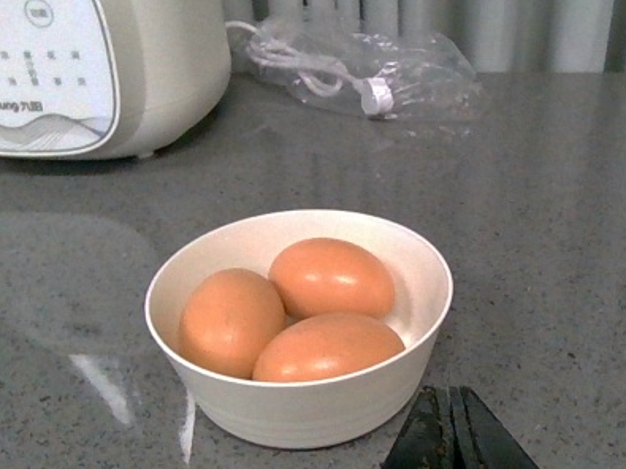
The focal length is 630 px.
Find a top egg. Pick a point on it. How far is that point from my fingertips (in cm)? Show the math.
Where the fingertips would meet: pixel (429, 404), depth ≈ 10.0 cm
Top egg: pixel (324, 274), depth ≈ 26.4 cm
Forward = object depth − fingertip depth = 26.4 − 10.0 = 16.4 cm
Right of the fingertips ≈ -3.1 cm
Down from the fingertips ≈ -1.8 cm
Distance = √(forward² + right² + down²) = √(16.4² + (-3.1)² + (-1.8)²) = 16.8 cm
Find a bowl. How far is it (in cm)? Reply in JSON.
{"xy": [327, 412], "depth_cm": 21.0}
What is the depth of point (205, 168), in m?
0.46
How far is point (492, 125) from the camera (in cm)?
53.2
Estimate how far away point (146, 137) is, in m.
0.44
